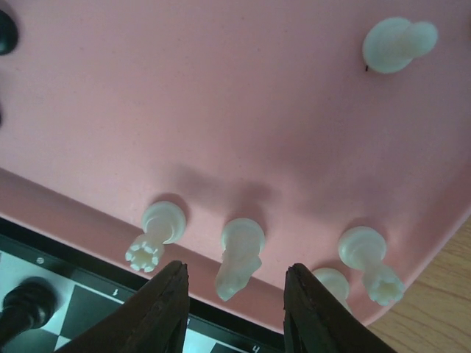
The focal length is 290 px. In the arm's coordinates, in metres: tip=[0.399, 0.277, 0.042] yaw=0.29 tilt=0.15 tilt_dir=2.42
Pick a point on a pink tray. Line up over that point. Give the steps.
Pink tray: pixel (228, 109)
Going straight down, the gripper lands at: (239, 278)
Offset right in the image ~ -0.006 m
Offset up in the image ~ 0.052 m
Image right, in the arm's axes = (cos(yaw), sin(yaw)) = (cos(0.29), sin(0.29)) = (0.958, 0.286)
Image up, in the arm's axes = (-sin(yaw), cos(yaw)) = (-0.286, 0.958)
Move = offset right * image right + offset up * image up = -0.006 * (0.958, 0.286) + 0.052 * (-0.286, 0.958) = (-0.021, 0.048) m
Goal = tip + move = (0.399, 0.277) + (-0.021, 0.048) = (0.378, 0.325) m
Distance to move = sqrt((-0.021)**2 + 0.048**2) = 0.052 m
Lined up before moving (within 0.02 m)? 0.052 >= 0.02, so no
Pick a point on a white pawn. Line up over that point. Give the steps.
White pawn: pixel (396, 40)
Going straight down, the gripper lands at: (239, 278)
Offset right in the image ~ 0.042 m
Offset up in the image ~ 0.073 m
Image right, in the arm's axes = (cos(yaw), sin(yaw)) = (cos(0.29), sin(0.29)) = (0.958, 0.286)
Image up, in the arm's axes = (-sin(yaw), cos(yaw)) = (-0.286, 0.958)
Move = offset right * image right + offset up * image up = 0.042 * (0.958, 0.286) + 0.073 * (-0.286, 0.958) = (0.019, 0.082) m
Goal = tip + move = (0.399, 0.277) + (0.019, 0.082) = (0.418, 0.359) m
Distance to move = sqrt(0.019**2 + 0.082**2) = 0.084 m
Lined up before moving (within 0.02 m)? 0.084 >= 0.02, so no
